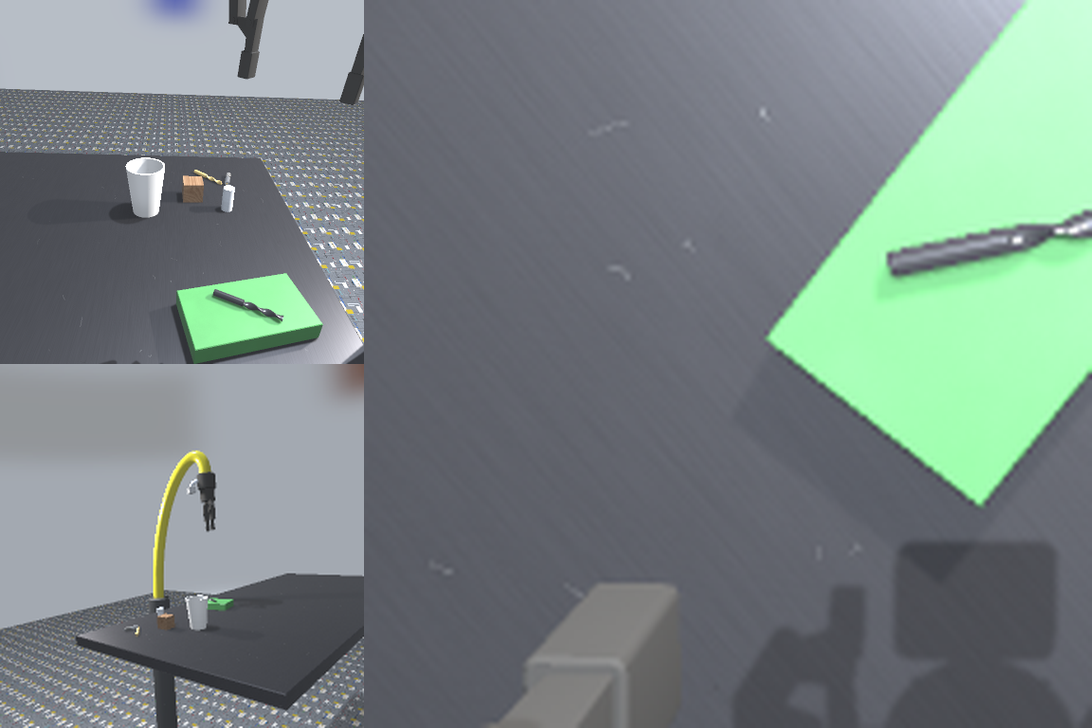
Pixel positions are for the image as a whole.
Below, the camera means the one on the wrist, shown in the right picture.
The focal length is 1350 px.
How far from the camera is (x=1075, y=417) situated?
0.430 metres

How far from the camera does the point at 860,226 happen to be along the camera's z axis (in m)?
0.412

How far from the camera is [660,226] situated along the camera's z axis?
45.5cm

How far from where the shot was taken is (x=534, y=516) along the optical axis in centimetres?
48.7

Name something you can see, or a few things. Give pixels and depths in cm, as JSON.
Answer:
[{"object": "box", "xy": [1009, 160], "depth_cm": 39.6}]
